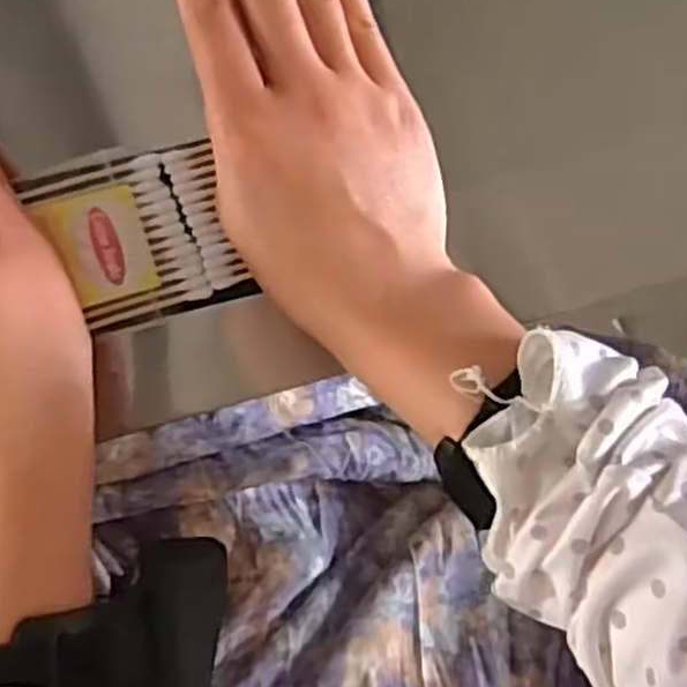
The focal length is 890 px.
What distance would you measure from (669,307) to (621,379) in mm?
595

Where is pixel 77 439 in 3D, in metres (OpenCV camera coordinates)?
(-0.086, 0.030, 0.300)

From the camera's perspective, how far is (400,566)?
38.5 cm

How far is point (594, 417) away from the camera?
0.258 meters

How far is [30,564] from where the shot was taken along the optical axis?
28.5 centimetres

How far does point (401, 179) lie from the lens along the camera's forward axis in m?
0.301

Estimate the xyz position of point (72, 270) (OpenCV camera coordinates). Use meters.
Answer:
(-0.097, -0.027, 0.325)

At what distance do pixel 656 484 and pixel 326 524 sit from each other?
18.7 cm

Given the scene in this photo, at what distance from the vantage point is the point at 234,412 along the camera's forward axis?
38.2cm

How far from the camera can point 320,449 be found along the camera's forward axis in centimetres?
39.2

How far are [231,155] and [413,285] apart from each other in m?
0.074

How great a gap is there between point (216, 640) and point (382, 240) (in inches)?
6.53

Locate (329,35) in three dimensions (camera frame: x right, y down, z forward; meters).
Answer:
(-0.005, -0.105, 0.294)

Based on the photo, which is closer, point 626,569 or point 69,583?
point 626,569

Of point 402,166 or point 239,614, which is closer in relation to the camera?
point 402,166

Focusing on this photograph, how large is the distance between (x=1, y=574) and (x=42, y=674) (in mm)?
32

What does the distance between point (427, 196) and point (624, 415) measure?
10.4 cm

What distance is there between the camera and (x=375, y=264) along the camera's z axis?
0.966 ft

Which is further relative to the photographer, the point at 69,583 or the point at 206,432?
the point at 206,432

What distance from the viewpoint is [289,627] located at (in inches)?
14.28

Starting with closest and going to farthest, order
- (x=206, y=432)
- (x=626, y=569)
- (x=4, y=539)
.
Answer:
(x=626, y=569), (x=4, y=539), (x=206, y=432)

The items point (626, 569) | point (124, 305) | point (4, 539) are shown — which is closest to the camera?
point (626, 569)

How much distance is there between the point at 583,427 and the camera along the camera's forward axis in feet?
0.844
